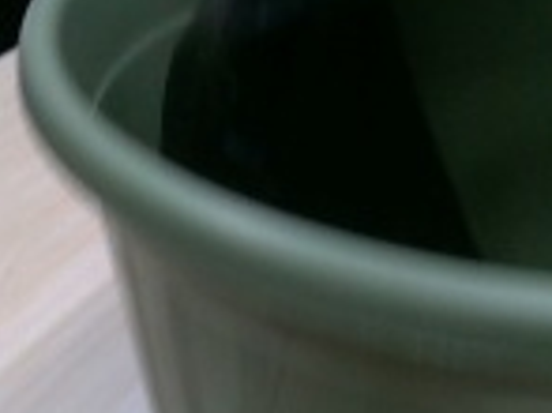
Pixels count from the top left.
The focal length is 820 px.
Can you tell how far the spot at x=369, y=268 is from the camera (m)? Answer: Close to 0.12 meters.
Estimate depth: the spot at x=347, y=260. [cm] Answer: Looks like 12 centimeters.
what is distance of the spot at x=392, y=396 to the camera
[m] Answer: Somewhere near 0.14 meters.
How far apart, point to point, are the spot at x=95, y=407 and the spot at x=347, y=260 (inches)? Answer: It comes to 10 inches.
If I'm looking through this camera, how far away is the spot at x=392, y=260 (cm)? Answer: Roughly 12 centimeters from the viewpoint.
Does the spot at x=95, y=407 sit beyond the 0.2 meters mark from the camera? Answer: yes
